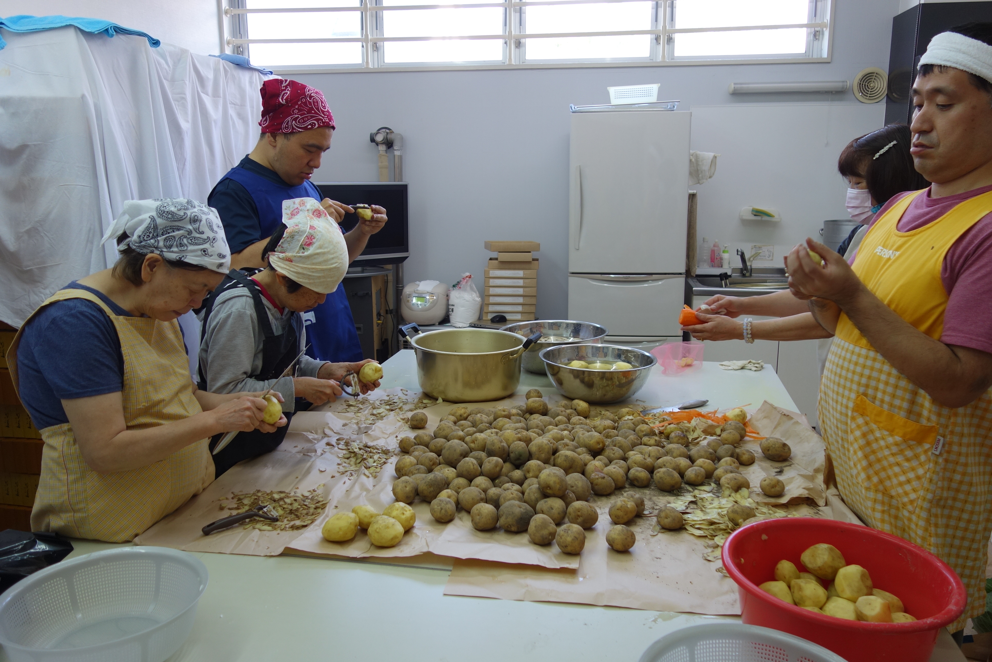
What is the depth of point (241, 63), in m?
3.762
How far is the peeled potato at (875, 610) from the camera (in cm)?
89.2
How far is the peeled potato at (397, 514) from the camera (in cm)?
135.0
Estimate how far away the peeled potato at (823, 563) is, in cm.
102.8
